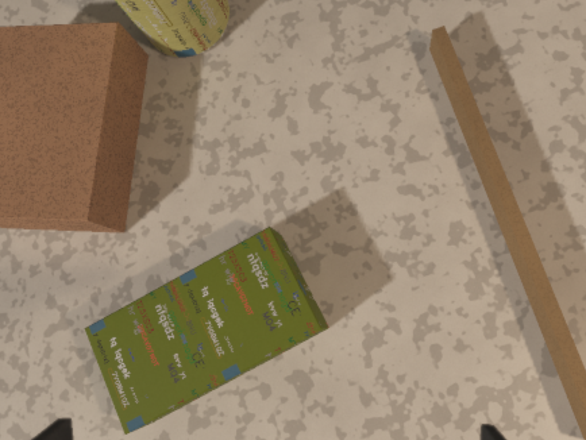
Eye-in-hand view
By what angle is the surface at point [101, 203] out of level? 90°
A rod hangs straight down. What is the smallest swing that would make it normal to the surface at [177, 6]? 90°
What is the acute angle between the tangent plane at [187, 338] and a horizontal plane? 0°
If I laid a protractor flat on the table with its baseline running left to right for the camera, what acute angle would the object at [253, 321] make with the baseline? 27°
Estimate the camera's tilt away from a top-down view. 16°
